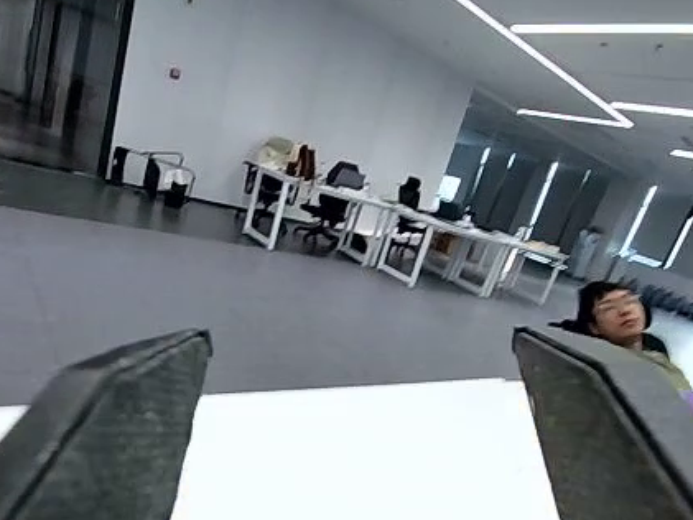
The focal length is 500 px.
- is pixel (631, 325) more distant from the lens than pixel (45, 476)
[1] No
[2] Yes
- 2
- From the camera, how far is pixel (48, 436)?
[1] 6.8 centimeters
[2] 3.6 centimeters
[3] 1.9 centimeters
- 1
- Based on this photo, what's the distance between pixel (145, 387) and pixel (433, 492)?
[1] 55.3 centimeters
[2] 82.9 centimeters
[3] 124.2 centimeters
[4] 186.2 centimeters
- 1
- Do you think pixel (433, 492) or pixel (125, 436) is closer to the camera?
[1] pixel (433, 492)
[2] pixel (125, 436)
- 2
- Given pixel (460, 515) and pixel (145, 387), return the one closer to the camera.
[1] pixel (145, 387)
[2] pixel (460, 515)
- 1
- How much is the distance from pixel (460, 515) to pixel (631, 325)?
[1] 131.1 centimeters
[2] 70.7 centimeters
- 1
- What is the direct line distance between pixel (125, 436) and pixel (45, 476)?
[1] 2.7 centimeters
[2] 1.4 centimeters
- 2
